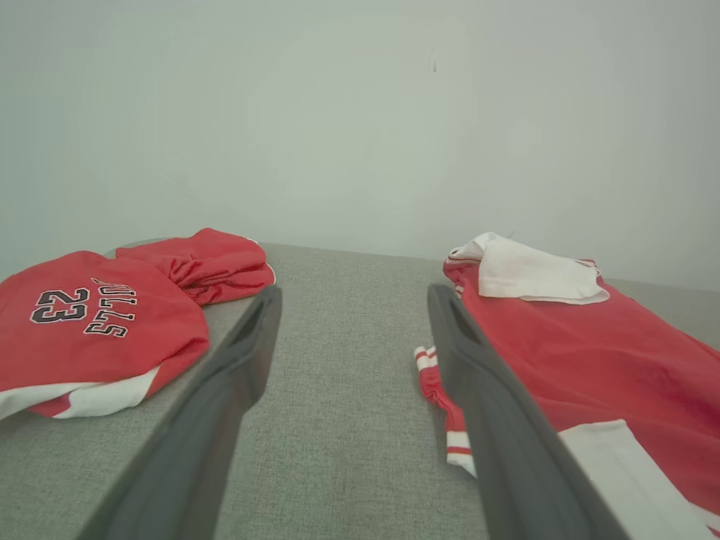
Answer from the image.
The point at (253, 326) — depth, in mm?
89 mm
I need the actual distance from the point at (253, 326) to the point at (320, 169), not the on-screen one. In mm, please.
556 mm
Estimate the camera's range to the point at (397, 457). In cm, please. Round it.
21 cm
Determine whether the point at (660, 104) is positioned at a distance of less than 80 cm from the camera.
yep
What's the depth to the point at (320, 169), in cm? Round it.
61 cm
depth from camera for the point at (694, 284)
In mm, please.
687 mm
